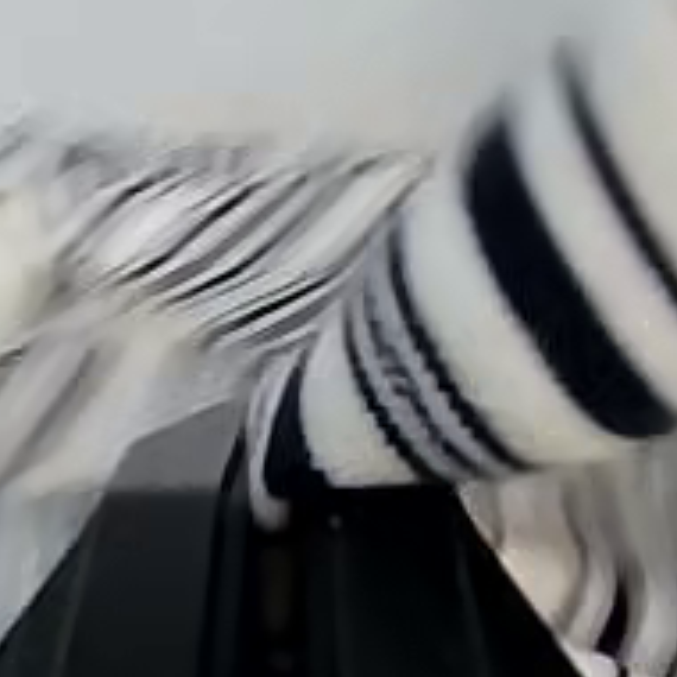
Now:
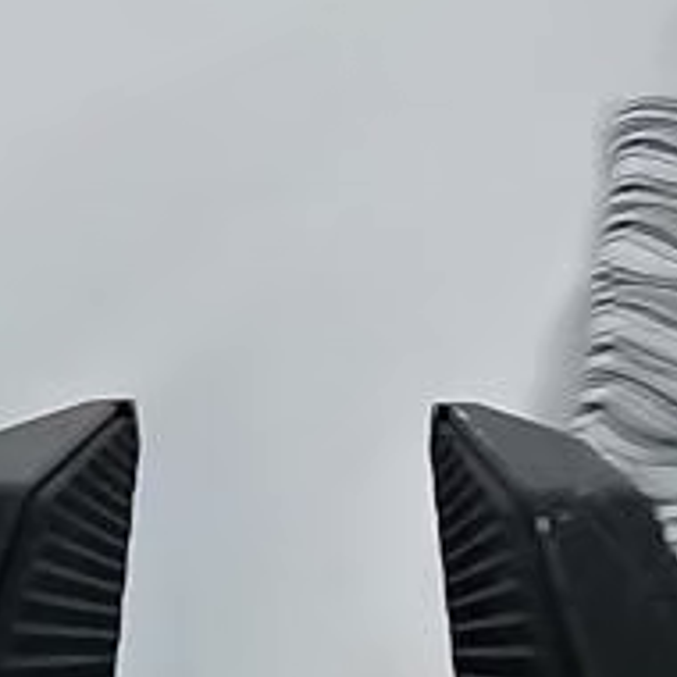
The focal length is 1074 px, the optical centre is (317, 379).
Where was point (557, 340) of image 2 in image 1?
hidden
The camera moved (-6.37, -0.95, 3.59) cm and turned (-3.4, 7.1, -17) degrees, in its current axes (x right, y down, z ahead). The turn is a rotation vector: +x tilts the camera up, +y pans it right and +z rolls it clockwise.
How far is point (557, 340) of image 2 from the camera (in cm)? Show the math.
Match in image 1: hidden, so can't triangulate
Estimated depth ≈ 20.9 cm
